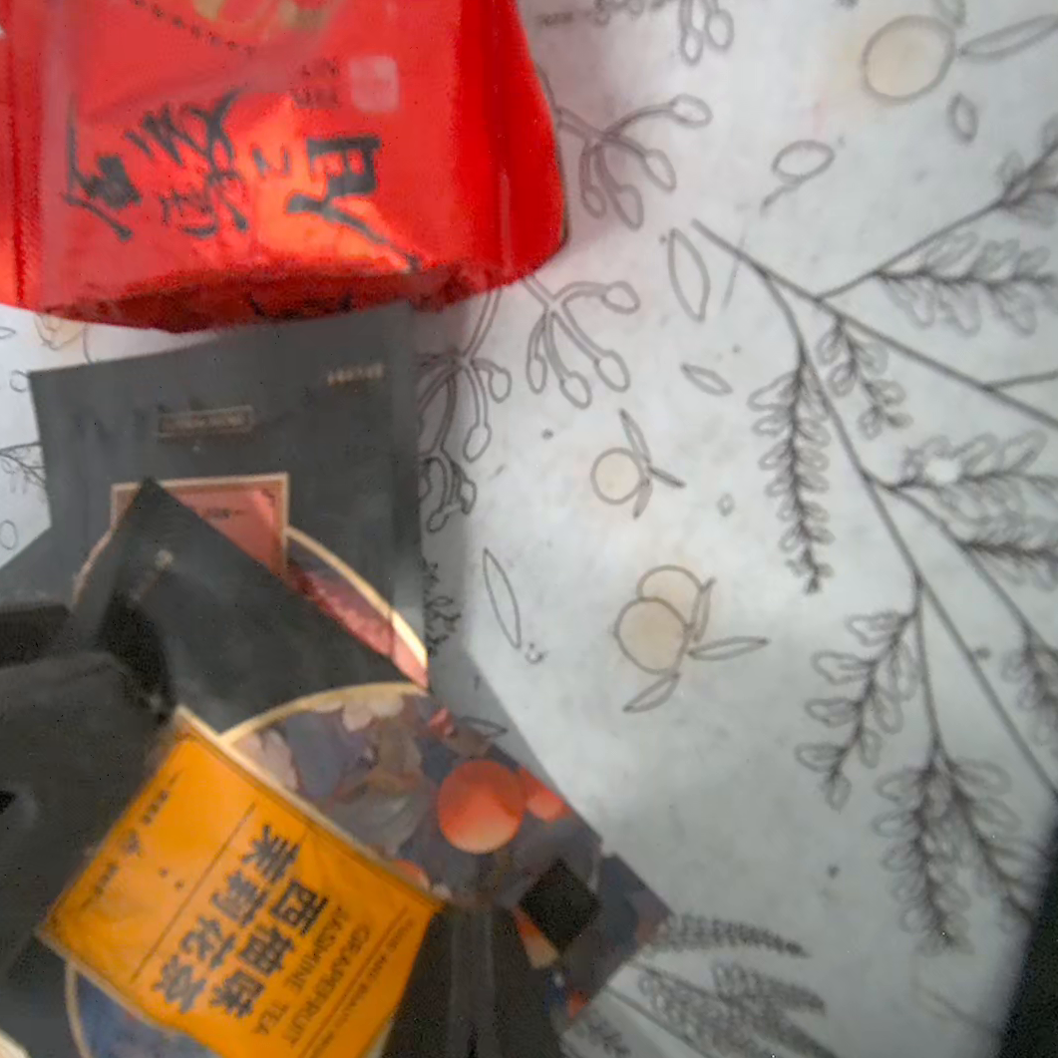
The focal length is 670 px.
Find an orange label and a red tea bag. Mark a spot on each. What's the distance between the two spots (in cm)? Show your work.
Orange label: pixel (228, 914), depth ≈ 9.2 cm
Red tea bag: pixel (274, 142), depth ≈ 8.3 cm
Gap in the image plane ≈ 9.4 cm
Depth gap = 9.2 − 8.3 = 0.9 cm
Distance = √(gap in the image plane² + depth gap²) = √(9.4² + 0.9²) = 9.4 cm
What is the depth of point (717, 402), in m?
0.087
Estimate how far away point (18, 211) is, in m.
0.103
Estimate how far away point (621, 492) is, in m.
0.092
